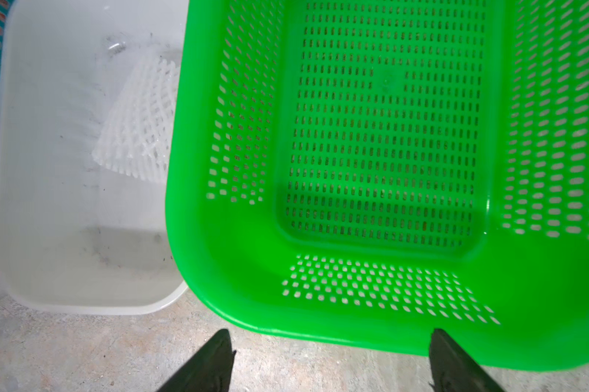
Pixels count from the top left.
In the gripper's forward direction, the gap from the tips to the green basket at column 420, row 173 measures 5.8 in.
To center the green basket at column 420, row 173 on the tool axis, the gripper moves 3.2 in right and 0.2 in up.
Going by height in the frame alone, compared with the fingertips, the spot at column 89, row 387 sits lower.
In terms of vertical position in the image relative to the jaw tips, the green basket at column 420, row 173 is further up.
